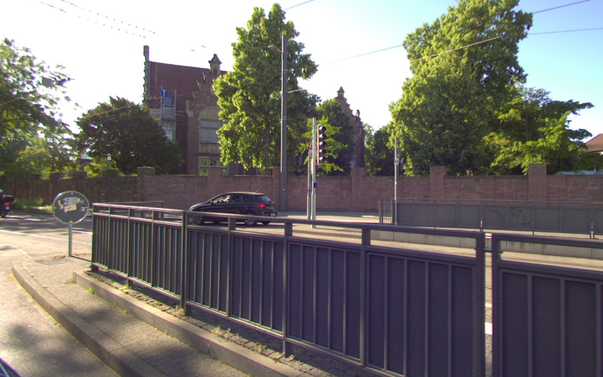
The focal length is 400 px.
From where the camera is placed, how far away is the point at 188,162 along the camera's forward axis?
48.8 m

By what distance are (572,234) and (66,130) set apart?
120 ft

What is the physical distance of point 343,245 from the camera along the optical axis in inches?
445

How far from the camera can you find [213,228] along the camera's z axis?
1681 cm

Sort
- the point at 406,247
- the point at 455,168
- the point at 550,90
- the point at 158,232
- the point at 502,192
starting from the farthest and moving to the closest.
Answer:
the point at 550,90
the point at 455,168
the point at 502,192
the point at 158,232
the point at 406,247

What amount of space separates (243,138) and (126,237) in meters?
19.5

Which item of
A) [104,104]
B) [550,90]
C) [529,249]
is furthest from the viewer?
[104,104]

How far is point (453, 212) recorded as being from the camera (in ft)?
40.9

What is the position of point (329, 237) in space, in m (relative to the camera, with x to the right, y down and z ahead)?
(0.95, 1.57, 13.13)

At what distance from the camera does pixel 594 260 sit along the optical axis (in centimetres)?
832

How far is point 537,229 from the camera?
36.8 ft

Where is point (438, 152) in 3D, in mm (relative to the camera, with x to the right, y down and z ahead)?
(7992, -2054, 22788)

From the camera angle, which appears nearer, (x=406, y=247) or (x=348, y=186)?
(x=406, y=247)

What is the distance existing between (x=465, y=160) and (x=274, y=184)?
11.6 meters

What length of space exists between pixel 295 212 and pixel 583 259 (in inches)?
673

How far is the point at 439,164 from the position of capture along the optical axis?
23.7 meters

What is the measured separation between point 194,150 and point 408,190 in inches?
1307

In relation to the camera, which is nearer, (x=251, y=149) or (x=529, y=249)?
(x=529, y=249)

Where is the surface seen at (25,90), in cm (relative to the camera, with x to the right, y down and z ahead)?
(-2114, -729, 3170)

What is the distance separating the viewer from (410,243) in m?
11.5

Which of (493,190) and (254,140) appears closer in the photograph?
(493,190)

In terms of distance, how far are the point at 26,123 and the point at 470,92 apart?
124ft

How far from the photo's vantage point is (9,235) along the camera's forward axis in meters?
14.4
